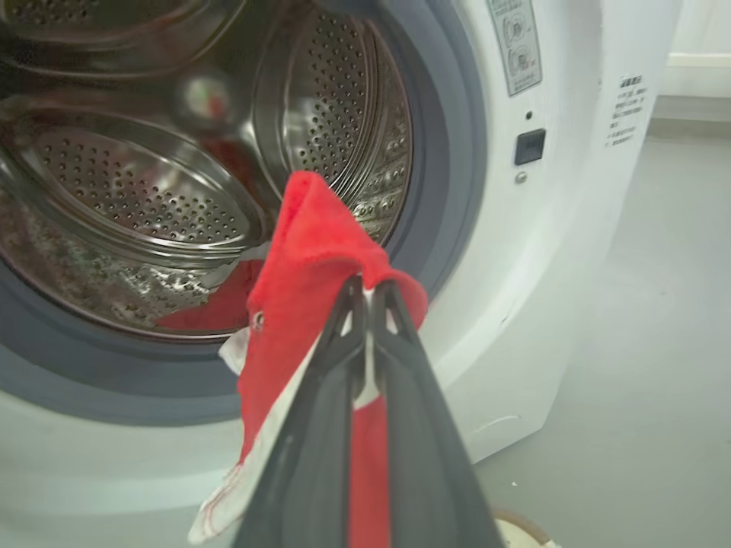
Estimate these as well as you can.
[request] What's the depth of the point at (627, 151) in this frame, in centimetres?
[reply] 24.5 centimetres
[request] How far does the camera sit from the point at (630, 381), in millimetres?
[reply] 612 millimetres
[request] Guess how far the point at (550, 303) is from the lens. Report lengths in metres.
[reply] 0.326 metres
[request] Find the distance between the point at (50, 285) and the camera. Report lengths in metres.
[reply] 0.244 metres
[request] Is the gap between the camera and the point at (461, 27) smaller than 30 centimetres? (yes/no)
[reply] Yes
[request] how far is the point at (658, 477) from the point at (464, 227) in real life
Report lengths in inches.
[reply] 19.9 inches
